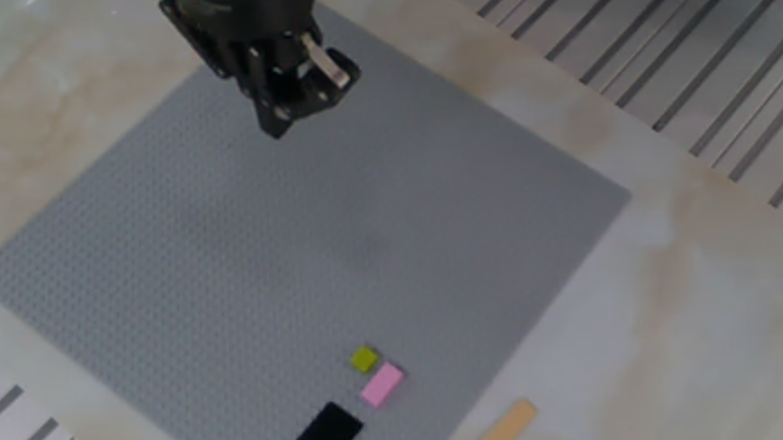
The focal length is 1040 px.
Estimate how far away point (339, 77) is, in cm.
57.0
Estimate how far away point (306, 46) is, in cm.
56.1
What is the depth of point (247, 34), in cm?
53.1
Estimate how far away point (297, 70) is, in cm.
61.6
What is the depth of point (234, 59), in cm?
58.9
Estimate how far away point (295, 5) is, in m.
0.53
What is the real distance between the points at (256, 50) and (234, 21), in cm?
4.1
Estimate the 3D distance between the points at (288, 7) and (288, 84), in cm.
9.3
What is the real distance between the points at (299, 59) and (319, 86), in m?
0.02
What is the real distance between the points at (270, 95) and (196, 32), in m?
0.06
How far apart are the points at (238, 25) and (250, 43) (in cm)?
3.8
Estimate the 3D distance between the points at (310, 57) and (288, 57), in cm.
1.2
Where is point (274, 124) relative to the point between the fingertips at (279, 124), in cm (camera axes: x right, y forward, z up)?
0.1, -2.0, -0.2
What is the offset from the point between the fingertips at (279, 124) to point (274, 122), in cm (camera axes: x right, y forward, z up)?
0.1, -2.2, 0.0
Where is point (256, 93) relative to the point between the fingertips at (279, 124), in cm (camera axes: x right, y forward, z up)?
-0.6, -4.1, 1.6
